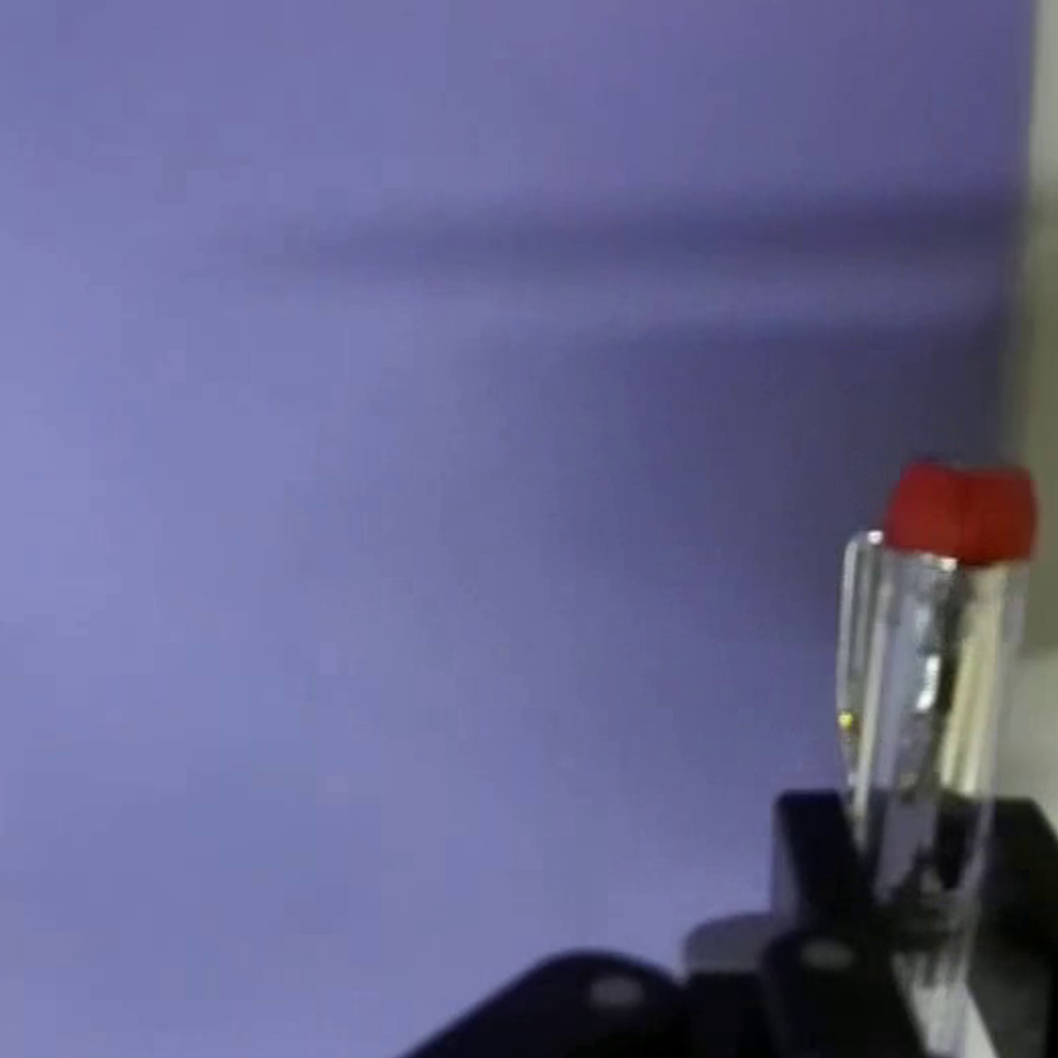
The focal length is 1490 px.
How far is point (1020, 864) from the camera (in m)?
0.150
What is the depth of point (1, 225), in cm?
19.1
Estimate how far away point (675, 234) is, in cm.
19.2
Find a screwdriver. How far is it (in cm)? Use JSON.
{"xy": [937, 673], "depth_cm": 15.0}
